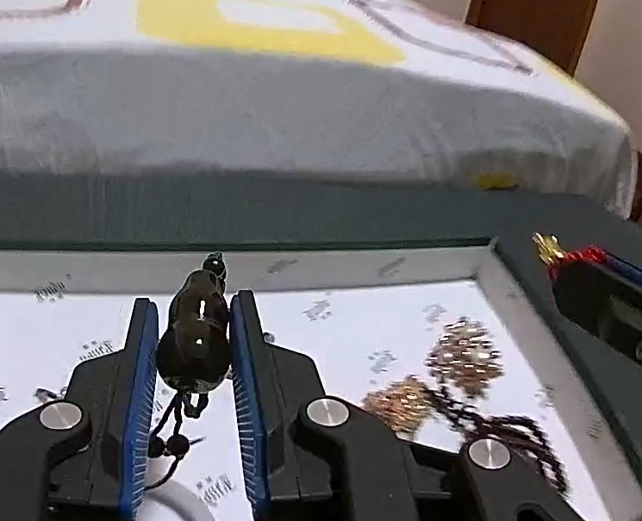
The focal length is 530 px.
> what is distance of the dark polished pendant located at (195, 338) to the camera
(in centimeters) Digits only.
10.8
> farther from camera: the bed located at (59, 37) than the white patterned tray located at (16, 295)? Reply YES or NO.
YES
> Would you say the point at (96, 375) is behind the point at (152, 38), depth-wise, from the camera's view? Reply YES or NO.
NO
